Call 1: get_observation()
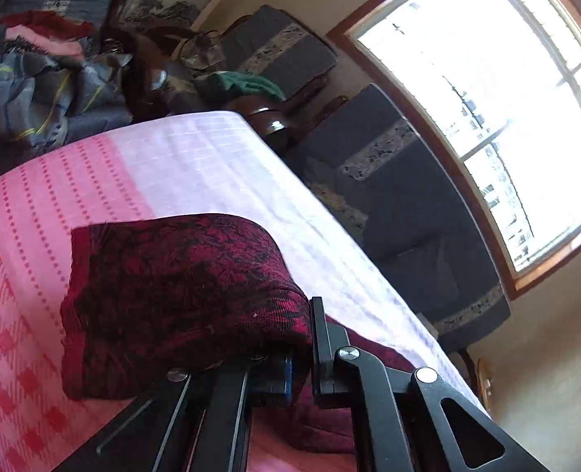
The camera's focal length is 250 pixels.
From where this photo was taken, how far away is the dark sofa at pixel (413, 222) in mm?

1080

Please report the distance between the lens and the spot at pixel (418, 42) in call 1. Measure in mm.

1014

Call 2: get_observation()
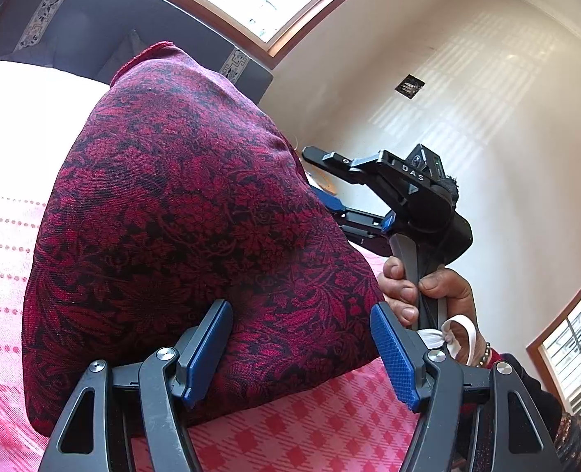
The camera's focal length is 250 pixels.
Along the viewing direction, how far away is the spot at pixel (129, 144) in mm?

98

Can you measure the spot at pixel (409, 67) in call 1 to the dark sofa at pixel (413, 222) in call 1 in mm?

924

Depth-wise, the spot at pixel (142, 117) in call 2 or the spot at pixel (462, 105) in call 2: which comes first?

spot at pixel (142, 117) in call 2

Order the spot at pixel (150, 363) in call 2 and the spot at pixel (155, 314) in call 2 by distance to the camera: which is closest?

spot at pixel (150, 363) in call 2

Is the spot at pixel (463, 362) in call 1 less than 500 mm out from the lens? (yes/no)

no

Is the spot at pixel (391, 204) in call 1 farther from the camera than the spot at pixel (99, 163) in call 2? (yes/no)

yes

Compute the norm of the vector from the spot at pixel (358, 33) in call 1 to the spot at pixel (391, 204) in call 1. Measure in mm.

1003

